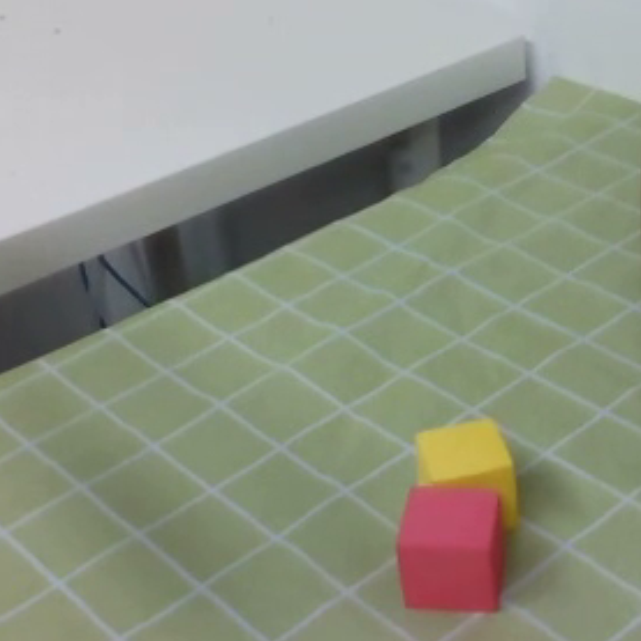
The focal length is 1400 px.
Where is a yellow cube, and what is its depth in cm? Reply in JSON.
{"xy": [468, 454], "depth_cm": 59.3}
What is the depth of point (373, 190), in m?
1.044
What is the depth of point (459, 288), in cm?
77.4
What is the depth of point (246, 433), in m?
0.676
